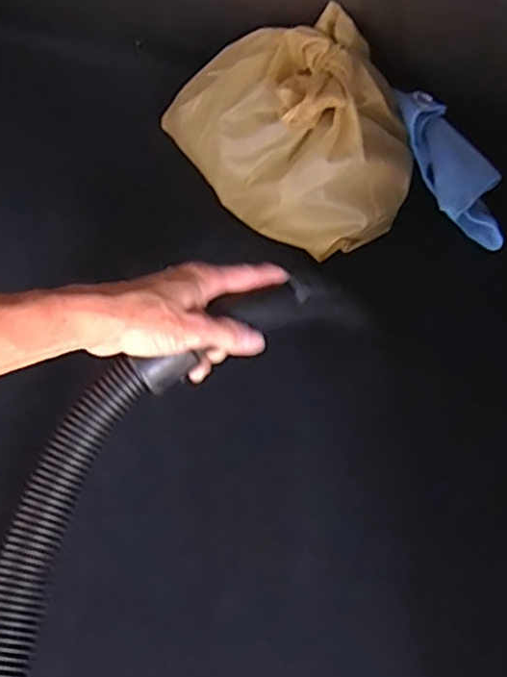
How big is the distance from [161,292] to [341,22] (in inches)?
14.85

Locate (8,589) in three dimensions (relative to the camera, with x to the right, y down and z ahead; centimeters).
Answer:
(-16.5, 16.8, 43.5)

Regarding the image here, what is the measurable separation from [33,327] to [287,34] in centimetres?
41.4

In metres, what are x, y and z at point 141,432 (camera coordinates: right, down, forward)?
(-0.092, 0.077, 0.529)

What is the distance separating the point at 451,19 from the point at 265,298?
359mm

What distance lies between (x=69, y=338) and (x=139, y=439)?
5.34 inches

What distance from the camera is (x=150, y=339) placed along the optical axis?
1.458ft

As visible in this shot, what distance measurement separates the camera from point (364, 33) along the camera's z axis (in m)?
0.66

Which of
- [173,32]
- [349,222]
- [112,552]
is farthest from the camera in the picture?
[173,32]

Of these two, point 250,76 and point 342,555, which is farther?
point 250,76

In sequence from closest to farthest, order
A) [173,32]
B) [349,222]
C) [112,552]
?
[112,552], [349,222], [173,32]

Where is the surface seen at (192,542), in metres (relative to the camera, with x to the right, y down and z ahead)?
(-0.048, 0.164, 0.513)

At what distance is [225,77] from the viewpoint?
2.139 feet

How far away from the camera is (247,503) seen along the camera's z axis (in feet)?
1.75

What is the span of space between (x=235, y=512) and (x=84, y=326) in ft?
0.68

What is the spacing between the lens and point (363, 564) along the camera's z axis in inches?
20.39

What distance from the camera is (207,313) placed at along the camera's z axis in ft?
1.57

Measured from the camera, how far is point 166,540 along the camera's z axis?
0.51 m

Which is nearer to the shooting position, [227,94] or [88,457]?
[88,457]

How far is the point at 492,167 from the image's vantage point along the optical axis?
681mm

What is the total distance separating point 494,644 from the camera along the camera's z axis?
1.574 feet

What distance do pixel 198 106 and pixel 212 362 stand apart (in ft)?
1.02
